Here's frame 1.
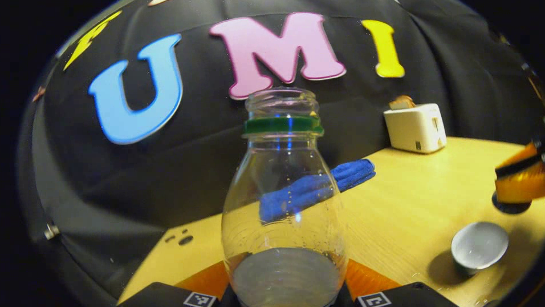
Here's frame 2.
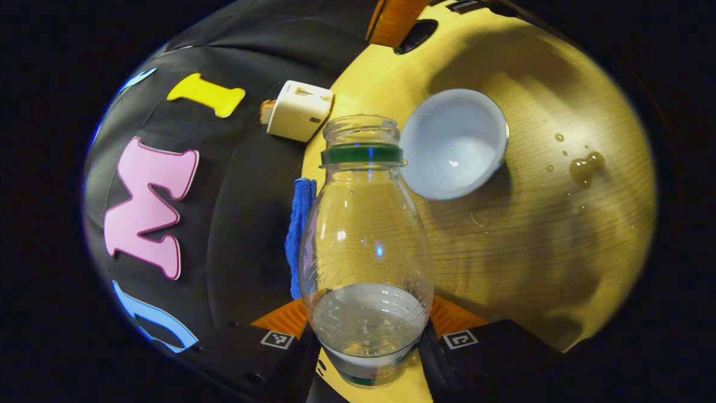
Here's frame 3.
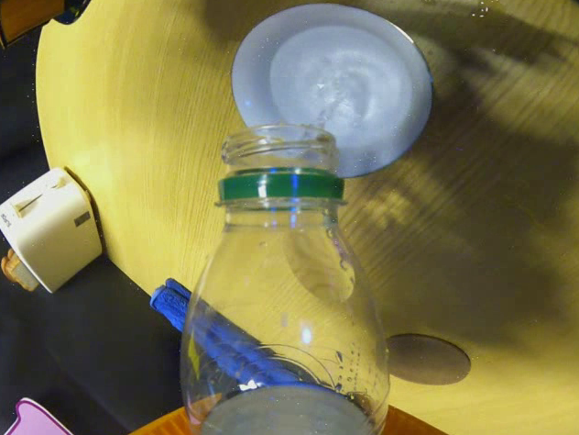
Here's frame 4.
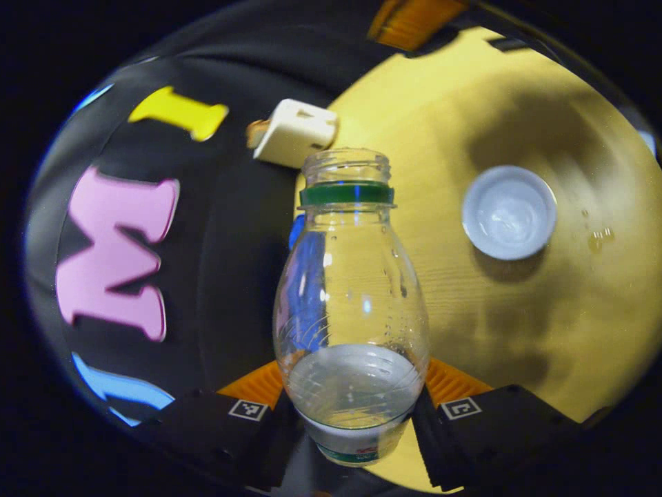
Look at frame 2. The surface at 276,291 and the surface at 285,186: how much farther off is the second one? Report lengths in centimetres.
11.2
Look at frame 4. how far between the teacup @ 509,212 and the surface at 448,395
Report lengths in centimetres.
14.7
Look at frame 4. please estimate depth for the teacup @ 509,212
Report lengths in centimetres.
12.4
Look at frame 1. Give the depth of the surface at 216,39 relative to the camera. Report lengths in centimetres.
40.3
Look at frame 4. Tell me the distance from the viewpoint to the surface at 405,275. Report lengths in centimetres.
7.8
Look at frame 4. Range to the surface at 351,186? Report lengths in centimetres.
7.6
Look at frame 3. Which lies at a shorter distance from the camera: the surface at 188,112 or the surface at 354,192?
surface at 354,192
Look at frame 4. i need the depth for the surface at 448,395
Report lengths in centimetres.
6.6
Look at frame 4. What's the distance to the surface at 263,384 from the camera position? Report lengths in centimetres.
8.7
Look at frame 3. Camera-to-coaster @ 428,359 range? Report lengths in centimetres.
20.0
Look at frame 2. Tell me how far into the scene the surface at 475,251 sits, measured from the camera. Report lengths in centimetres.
11.9
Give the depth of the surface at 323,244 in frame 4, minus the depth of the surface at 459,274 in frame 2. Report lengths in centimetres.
-4.7
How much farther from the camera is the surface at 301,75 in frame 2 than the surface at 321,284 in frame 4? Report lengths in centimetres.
46.7
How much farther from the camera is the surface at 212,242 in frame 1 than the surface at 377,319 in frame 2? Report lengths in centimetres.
28.9
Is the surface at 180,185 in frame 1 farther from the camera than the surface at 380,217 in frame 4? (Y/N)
Y
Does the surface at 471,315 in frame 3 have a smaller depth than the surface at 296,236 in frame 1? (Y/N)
N
